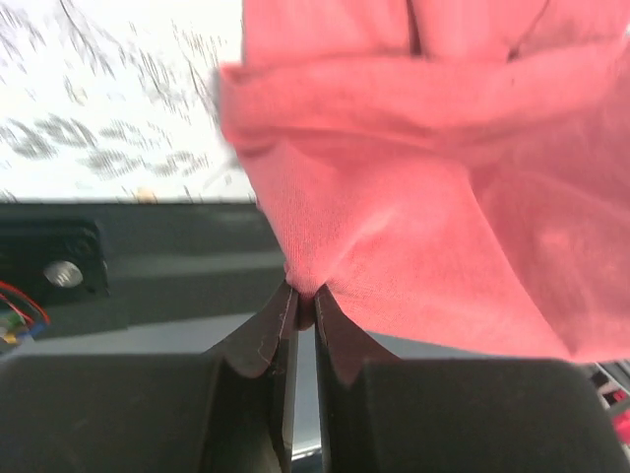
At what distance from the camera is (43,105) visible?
0.182 metres

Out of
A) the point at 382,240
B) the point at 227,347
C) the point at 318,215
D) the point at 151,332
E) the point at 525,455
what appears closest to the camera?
the point at 525,455

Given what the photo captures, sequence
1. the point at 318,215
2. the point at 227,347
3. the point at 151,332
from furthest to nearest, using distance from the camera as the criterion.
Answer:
the point at 151,332 > the point at 318,215 > the point at 227,347

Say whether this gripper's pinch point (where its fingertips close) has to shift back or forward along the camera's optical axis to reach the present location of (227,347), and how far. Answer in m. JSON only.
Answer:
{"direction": "back", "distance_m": 0.069}

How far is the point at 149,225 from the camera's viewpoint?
24.9cm

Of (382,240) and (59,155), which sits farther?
(59,155)

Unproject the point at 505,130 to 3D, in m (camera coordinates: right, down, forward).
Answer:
(0.132, -0.073, 0.255)

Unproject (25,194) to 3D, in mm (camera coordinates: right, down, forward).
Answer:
(-155, -25, 209)

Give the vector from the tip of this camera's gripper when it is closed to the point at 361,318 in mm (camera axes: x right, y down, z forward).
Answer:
(28, 21, 41)

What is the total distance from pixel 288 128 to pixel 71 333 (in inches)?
9.24

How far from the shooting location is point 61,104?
0.184 meters

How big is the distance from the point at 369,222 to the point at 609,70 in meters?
0.227

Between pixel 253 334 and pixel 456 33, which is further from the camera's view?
pixel 456 33

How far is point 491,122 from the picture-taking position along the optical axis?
245mm

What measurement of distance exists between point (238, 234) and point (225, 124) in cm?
9.2

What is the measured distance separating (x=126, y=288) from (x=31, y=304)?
0.199 feet

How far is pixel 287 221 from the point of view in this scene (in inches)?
6.10

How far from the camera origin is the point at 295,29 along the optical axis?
0.615 ft

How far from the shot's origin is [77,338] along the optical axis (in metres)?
0.301

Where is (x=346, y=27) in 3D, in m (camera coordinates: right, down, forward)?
(0.019, -0.106, 0.192)

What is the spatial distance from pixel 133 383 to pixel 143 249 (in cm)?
24.9

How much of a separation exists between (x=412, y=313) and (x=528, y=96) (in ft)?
0.535

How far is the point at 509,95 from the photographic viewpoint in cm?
23.7

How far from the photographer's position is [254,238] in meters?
0.286

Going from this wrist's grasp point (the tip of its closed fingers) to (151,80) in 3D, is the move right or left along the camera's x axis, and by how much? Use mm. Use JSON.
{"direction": "left", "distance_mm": 76}

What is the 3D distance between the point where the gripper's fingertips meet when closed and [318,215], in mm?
29

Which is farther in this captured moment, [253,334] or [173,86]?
[173,86]
